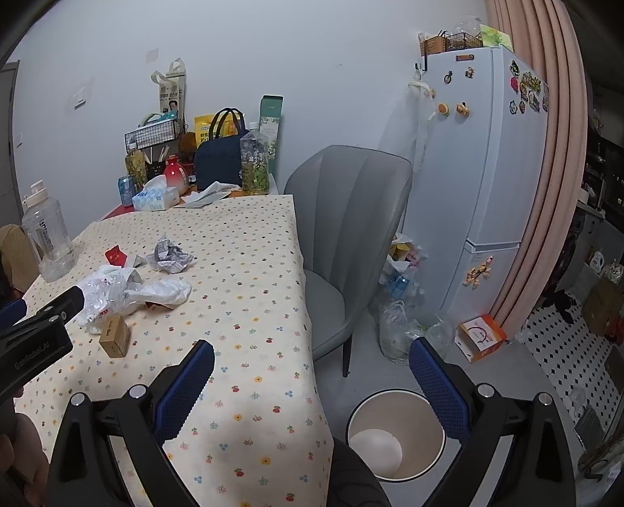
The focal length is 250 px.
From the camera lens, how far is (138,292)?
0.827ft

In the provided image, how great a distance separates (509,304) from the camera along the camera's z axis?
101.3 cm

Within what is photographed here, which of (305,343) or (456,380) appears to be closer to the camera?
(456,380)

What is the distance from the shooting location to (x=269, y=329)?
281 mm

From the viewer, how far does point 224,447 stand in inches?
5.98

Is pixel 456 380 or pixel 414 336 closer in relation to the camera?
pixel 456 380

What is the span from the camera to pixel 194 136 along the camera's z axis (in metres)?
0.922

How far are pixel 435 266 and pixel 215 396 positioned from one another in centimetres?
114.7

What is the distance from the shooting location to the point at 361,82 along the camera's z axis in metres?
0.953

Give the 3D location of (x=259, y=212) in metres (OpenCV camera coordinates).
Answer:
(-0.131, -0.105, 0.607)

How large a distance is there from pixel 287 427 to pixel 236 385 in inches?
2.67

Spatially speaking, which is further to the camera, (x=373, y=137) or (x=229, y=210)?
(x=373, y=137)

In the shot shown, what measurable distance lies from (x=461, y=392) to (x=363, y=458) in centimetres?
71.0

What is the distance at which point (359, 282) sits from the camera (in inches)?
25.61

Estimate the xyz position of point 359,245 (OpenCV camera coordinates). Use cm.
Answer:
(13.7, -2.3, 70.6)

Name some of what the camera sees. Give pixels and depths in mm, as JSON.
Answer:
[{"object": "white bin", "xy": [395, 432], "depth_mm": 564}]

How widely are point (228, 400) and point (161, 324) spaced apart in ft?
0.483

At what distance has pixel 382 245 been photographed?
1.896 feet
